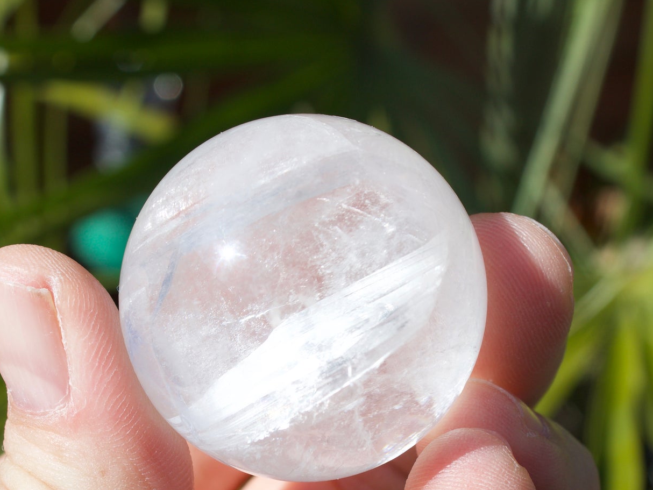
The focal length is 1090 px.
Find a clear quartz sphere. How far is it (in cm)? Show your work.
Pixel: (303, 298)
Edge pixels: (197, 149), (412, 445)
Size in the image = √((412 − 197)² + (445 − 149)²) = 366 px
Actual size ≈ 4.3 cm
Distance = focal length × actual size / size in the image = 1090 × 4.3 / 366 = 12.8 cm
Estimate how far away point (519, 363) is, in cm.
15.5
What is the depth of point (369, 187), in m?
0.13
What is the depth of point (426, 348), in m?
0.13
